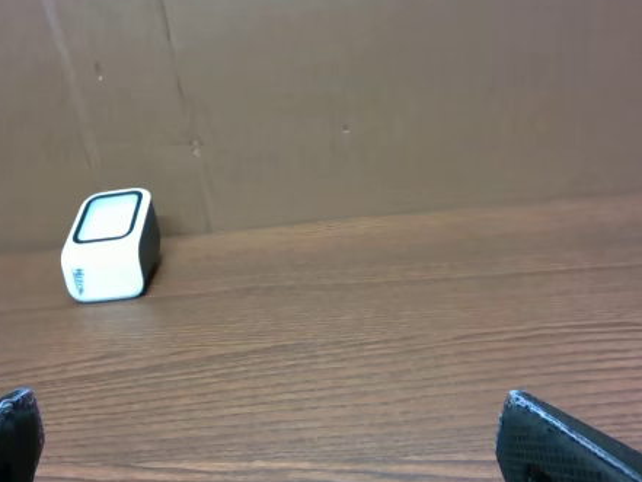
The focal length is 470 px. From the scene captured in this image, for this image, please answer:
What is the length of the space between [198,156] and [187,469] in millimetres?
408

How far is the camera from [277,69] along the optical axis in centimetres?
56.0

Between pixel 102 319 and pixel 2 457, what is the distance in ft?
1.424

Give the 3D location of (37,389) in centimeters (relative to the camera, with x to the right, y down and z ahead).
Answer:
(-24.5, 12.9, 38.0)

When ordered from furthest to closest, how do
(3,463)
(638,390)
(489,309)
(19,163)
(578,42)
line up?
(19,163) → (578,42) → (489,309) → (638,390) → (3,463)

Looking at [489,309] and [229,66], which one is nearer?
[489,309]

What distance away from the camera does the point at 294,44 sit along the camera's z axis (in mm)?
548

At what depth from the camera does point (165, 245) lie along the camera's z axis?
0.623 metres

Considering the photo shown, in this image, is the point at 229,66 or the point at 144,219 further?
the point at 229,66

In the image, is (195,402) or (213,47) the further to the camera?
(213,47)

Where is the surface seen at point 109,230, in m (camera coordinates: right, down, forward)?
(-0.236, -0.012, 0.505)

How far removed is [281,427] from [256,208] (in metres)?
0.358

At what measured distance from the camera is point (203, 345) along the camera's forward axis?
41.6cm

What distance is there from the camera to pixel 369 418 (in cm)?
32.9

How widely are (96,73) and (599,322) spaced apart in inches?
23.36

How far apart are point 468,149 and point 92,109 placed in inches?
18.76

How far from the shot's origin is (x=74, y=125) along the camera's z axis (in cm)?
58.9

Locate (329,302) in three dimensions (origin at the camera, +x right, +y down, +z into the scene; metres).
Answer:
(0.007, 0.059, 0.462)

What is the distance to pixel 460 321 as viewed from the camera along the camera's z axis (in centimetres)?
41.8

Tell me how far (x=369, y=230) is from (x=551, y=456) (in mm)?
515

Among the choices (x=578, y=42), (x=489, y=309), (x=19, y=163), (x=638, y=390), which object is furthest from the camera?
(x=19, y=163)

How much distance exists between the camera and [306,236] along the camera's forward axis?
0.600m

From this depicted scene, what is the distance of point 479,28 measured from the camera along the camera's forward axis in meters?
0.541
